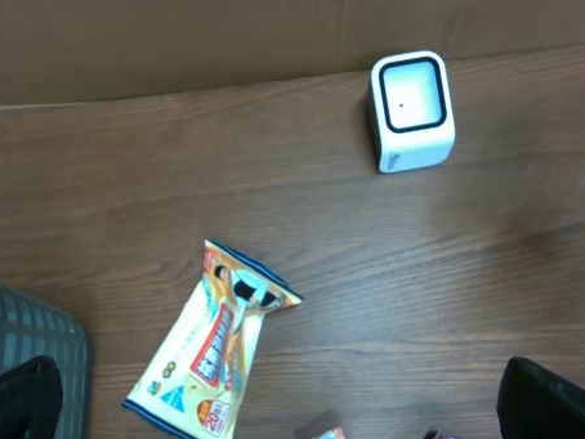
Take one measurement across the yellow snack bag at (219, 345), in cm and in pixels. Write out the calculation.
True size ≈ 21.0 cm
Opposite edges: (175, 434), (261, 264)
Size in the image = √((261 − 175)² + (434 − 264)²) = 191 px
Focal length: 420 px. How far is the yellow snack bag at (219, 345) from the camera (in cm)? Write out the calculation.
Distance = focal length × true size / size in the image = 420 × 21.0 / 191 = 46.2 cm
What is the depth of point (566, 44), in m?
0.584
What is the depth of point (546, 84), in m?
0.572
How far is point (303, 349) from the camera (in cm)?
49.9
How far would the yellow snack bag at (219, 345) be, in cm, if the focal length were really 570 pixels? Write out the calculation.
Distance = focal length × true size / size in the image = 570 × 21.0 / 191 = 62.7 cm
